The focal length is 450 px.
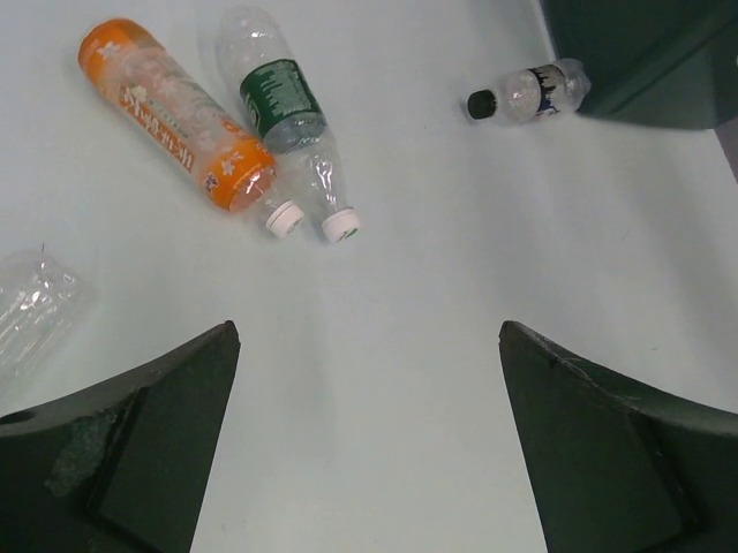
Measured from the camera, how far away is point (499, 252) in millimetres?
477

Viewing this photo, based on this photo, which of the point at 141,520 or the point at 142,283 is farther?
the point at 142,283

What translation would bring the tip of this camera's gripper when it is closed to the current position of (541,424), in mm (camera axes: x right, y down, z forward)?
(43, 18, -39)

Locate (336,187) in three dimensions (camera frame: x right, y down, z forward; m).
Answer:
(-0.032, -0.081, 0.393)

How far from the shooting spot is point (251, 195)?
1.189 feet

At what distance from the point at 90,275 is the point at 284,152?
18.4cm

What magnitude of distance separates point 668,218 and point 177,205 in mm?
583

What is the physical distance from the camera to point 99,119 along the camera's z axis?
38.8 centimetres

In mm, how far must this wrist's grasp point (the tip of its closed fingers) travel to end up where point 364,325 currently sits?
259

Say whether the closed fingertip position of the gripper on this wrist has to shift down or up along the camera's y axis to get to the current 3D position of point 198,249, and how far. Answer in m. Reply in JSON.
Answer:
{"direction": "up", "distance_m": 0.044}

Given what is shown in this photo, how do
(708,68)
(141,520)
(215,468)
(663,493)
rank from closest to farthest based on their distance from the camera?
1. (663,493)
2. (141,520)
3. (215,468)
4. (708,68)

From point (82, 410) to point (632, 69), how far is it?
1.992 ft

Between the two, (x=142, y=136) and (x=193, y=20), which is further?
(x=193, y=20)

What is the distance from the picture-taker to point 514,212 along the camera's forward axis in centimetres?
50.0

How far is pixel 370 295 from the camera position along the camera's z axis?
0.418 metres

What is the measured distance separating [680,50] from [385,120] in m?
0.317

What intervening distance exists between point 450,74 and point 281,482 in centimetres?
47.2

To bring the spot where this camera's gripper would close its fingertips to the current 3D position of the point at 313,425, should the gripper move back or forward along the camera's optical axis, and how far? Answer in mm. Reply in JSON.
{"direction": "forward", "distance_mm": 219}

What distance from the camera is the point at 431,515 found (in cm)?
37.6

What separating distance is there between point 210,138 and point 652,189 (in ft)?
1.788

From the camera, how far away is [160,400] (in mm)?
100

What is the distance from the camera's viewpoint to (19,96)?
37.3cm

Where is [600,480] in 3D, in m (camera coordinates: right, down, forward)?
(0.041, 0.037, 0.081)

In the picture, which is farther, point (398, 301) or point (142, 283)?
point (398, 301)

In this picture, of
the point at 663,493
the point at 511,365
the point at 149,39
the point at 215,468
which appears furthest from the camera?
the point at 149,39

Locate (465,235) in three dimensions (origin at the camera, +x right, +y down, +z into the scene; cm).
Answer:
(9.6, -4.7, 47.0)

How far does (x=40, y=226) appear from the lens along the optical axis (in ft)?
1.143
